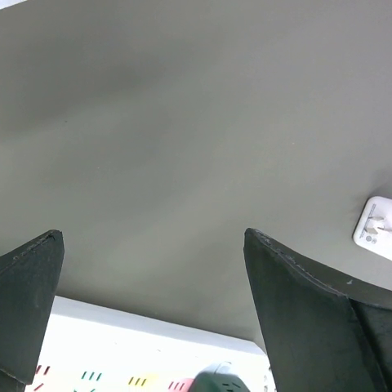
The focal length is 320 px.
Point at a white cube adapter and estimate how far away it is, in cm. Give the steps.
Position in the image: (383, 228)
Opposite edges: (380, 197), (380, 256)
Apparent span = 256 - 197 = 59 px
Physical span ~ 6.2 cm
Distance from the camera = focal length * physical span / apparent span = 320 * 6.2 / 59 = 33.6 cm
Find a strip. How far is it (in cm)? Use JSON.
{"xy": [130, 339], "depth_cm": 24.3}
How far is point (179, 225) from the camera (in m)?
0.262
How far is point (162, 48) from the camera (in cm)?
21.5
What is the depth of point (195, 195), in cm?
26.0
